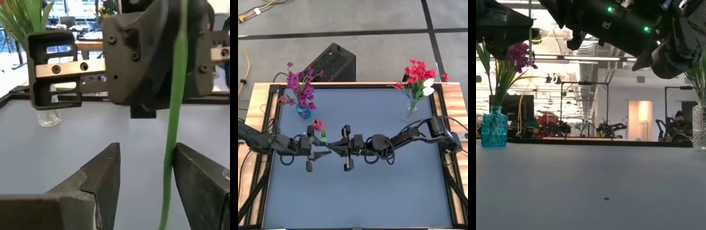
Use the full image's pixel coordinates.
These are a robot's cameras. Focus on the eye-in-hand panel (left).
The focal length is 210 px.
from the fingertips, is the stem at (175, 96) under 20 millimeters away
No
